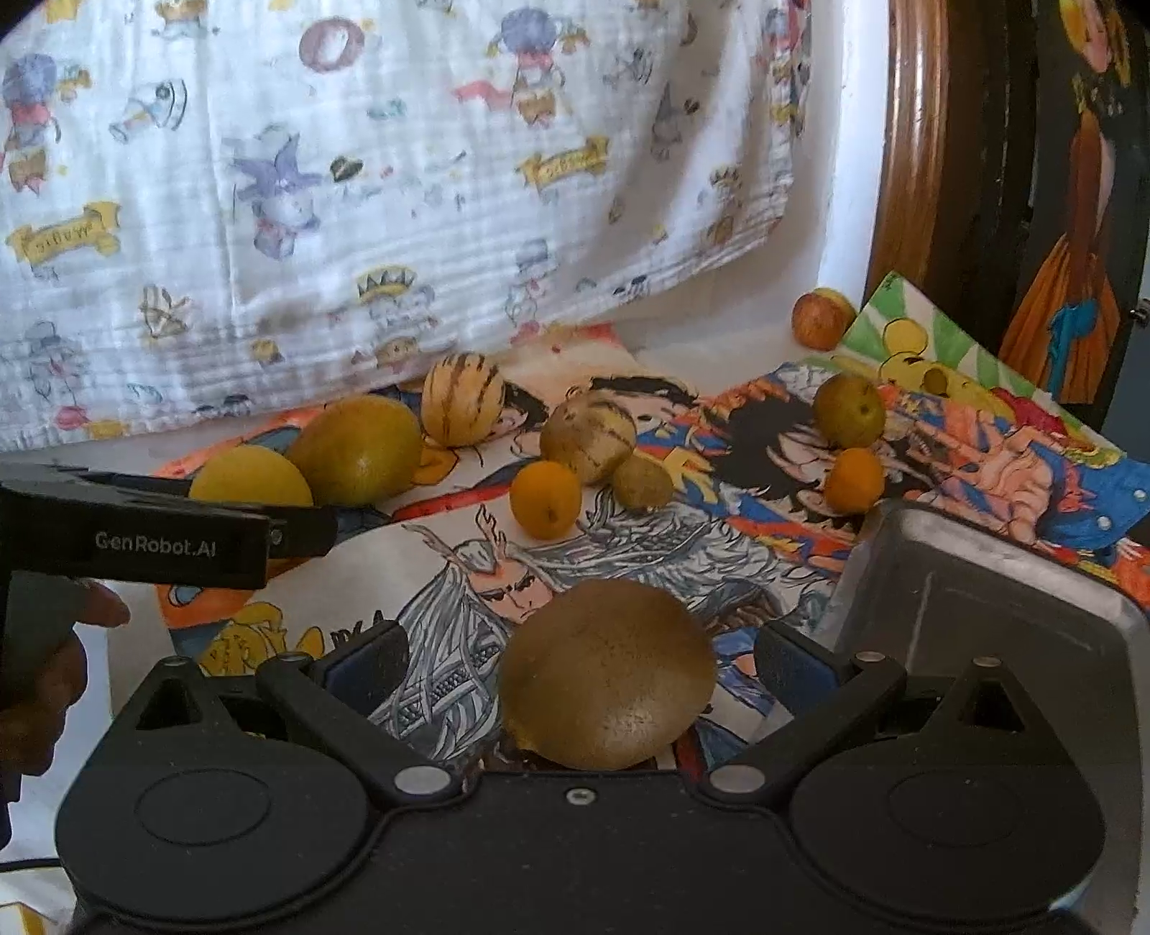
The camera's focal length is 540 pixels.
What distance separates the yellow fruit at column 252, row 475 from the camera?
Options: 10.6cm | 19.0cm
19.0cm
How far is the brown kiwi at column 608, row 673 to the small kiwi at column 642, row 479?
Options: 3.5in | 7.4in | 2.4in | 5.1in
5.1in
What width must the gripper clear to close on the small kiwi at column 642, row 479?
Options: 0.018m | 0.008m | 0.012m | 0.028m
0.028m
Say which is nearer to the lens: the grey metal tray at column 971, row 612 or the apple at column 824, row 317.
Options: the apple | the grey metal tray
the grey metal tray
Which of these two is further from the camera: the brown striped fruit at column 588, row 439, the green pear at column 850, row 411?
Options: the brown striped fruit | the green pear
the green pear
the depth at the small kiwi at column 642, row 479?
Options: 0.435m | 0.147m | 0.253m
0.253m
